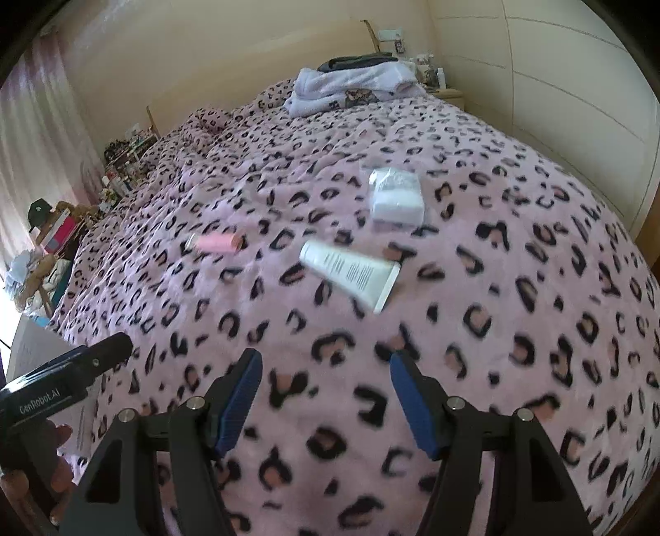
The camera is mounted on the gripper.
Question: Estimate how far from the lens point x=465, y=250 is. Round it. Write numbers in words.
Answer: nine inches

Question: Can you tell how far point x=342, y=236 is from the camera? Round it. Write numbers in words.
Answer: eleven inches

Question: Check: point x=438, y=353 nearer than 10 inches to camera? True or false?
Answer: true

Question: Taking depth into account, what's the distance between point x=196, y=130 and point x=438, y=353? Round it. Write numbers in words.
Answer: forty-eight inches

Question: Length of the straight line joining point x=321, y=499 and point x=465, y=250? Round it. Write numbers in words.
Answer: ten inches

